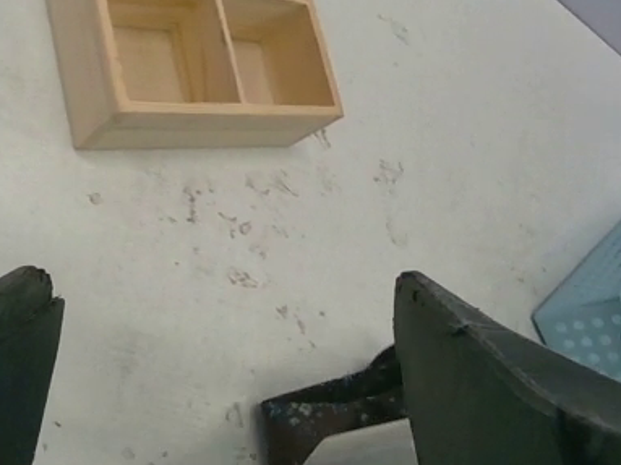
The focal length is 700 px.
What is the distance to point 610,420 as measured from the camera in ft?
0.25

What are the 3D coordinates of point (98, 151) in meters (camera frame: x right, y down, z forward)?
(-0.117, -0.045, 0.376)

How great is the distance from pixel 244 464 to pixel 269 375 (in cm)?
5.3

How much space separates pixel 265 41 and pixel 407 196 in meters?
0.17

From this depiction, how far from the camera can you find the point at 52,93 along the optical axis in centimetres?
36.7

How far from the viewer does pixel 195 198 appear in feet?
1.35

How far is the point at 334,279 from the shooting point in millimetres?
474

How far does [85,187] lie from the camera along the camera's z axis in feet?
1.20

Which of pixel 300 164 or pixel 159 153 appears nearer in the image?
pixel 159 153

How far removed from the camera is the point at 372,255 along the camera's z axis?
19.87 inches

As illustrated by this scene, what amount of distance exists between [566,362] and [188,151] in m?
0.35

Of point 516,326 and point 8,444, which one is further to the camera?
point 516,326

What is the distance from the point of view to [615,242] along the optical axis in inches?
27.83

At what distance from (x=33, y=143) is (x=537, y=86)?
1.814 ft

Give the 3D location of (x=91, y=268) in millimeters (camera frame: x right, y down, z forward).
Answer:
(-114, 19, 358)

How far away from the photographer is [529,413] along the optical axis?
0.262ft
